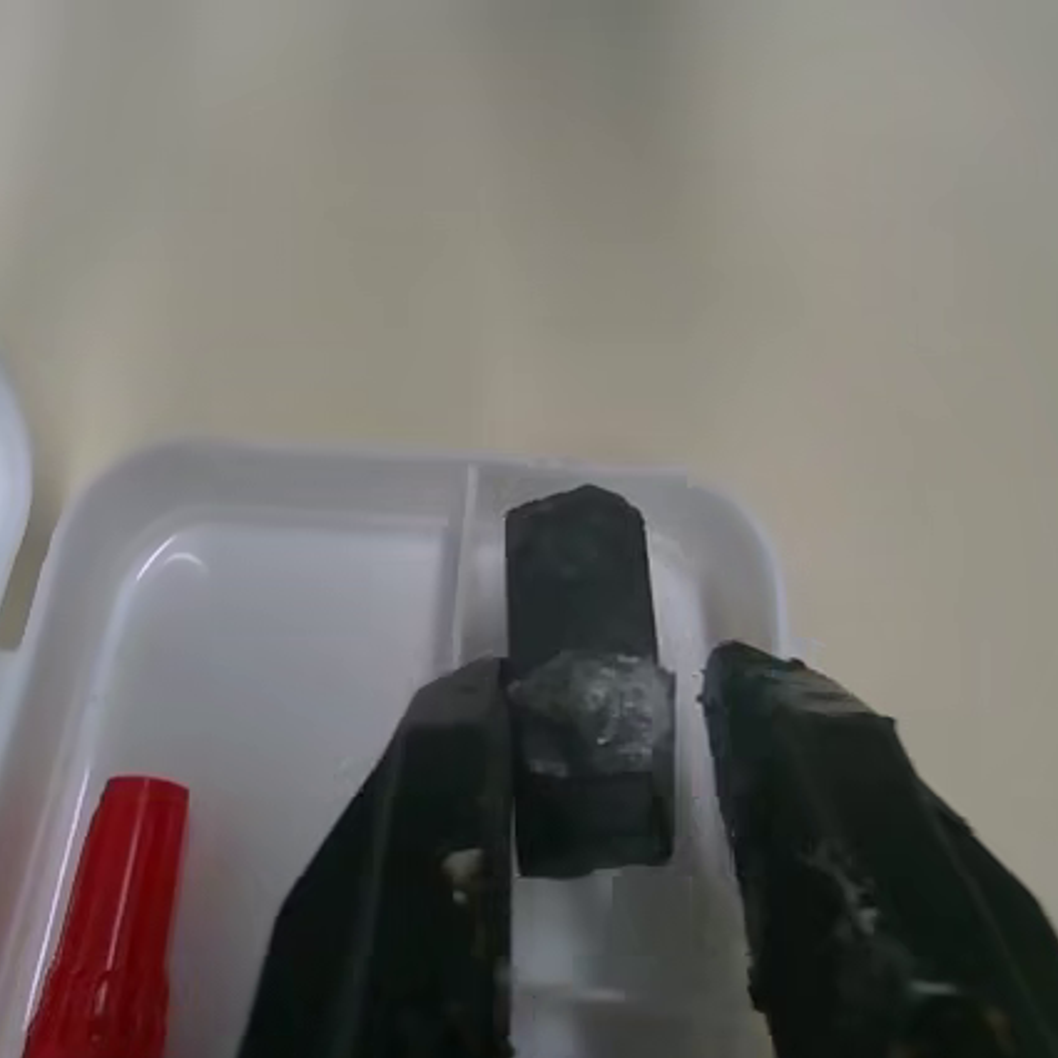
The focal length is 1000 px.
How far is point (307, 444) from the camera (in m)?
0.148
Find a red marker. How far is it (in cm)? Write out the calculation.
Pixel: (98, 1031)
Edges: (45, 981), (168, 1003)
Size in the image = √((168 − 45)² + (1003 − 981)²) = 125 px
Actual size ≈ 1.4 cm
Depth = focal length × actual size ÷ size in the image = 1000 × 1.4 ÷ 125 = 11.2 cm
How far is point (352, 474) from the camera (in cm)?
15.0
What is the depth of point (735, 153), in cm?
19.8
